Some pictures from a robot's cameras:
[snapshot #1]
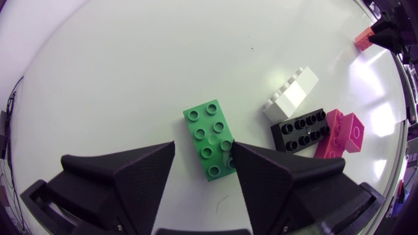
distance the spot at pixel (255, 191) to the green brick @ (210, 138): 0.065 m
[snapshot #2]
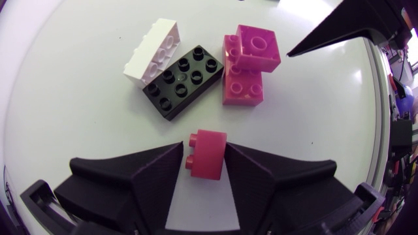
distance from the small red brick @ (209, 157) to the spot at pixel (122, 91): 0.107 m
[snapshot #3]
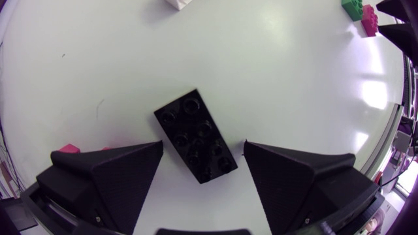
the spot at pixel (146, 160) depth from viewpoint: 0.087 m
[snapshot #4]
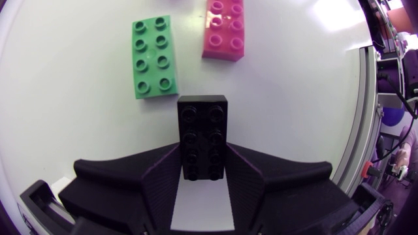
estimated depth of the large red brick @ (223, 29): 0.101 m
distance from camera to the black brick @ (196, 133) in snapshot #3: 0.107 m
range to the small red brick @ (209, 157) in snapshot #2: 0.088 m
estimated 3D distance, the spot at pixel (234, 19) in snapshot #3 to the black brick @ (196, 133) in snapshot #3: 0.091 m
